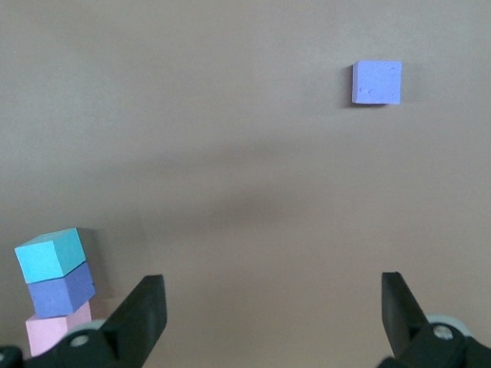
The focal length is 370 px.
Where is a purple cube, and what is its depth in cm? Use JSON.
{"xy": [377, 84], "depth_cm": 51.2}
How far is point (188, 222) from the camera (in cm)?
60.3
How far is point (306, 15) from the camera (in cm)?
56.0
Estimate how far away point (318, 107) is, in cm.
57.7
